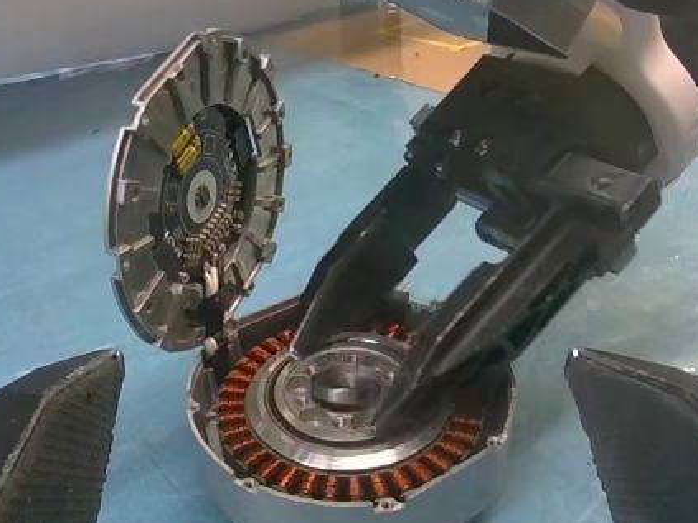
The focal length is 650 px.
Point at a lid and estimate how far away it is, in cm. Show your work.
Position in the image: (202, 155)
Edges: (164, 349), (227, 35)
Apparent size = sqrt((227 - 164)^2 + (349 - 35)^2) = 320 px
Real size ≈ 8.7 cm
Depth = focal length * real size / apparent size = 650 * 8.7 / 320 = 17.7 cm
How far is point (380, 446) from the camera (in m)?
0.176
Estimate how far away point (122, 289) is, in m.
0.160
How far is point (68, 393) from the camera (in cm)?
8.5
